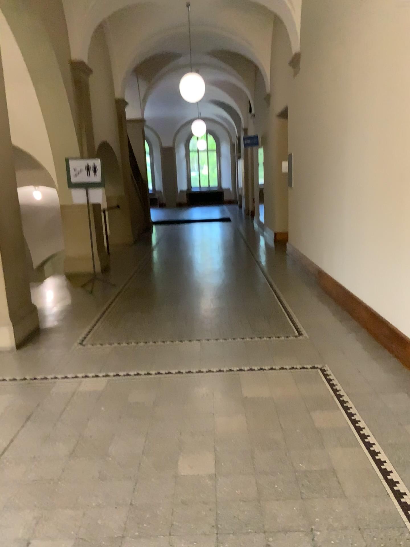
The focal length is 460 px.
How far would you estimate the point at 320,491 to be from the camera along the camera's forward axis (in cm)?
214

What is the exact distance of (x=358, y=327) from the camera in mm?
4328

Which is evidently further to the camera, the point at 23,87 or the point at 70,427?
the point at 23,87

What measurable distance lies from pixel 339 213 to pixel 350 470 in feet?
9.74

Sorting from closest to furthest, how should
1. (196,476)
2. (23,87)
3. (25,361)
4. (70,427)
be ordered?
(196,476)
(70,427)
(25,361)
(23,87)

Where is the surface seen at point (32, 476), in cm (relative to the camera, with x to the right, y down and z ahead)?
(-89, 108, 235)

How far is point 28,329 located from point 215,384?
2.12 metres

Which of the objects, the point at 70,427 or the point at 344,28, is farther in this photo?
the point at 344,28

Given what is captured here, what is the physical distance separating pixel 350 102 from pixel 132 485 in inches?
153

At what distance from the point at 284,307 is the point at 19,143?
3196 millimetres

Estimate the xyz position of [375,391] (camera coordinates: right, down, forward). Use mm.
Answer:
(1151, 828, 3055)

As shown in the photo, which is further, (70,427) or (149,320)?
(149,320)

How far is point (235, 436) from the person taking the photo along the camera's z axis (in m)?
2.63

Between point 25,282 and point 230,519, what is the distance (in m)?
3.26

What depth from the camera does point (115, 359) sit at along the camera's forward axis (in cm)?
387

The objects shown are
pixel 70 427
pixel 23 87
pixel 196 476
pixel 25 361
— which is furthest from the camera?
pixel 23 87

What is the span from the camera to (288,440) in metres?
2.56

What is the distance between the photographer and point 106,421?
2.85m

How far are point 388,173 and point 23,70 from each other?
3.66 m

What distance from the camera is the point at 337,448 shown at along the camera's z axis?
244cm

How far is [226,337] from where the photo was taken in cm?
425

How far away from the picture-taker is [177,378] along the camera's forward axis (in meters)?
3.44

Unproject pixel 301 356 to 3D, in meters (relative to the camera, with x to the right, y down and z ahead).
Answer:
(0.80, 0.73, 3.74)
